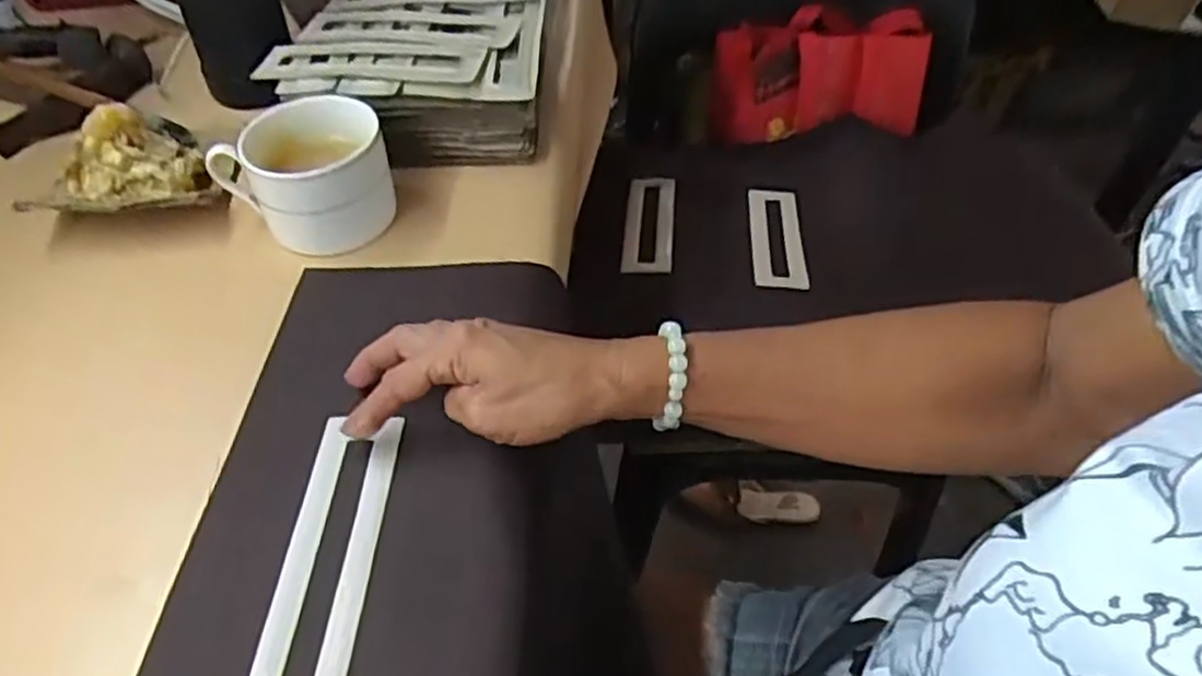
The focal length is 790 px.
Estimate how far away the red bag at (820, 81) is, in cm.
90.2
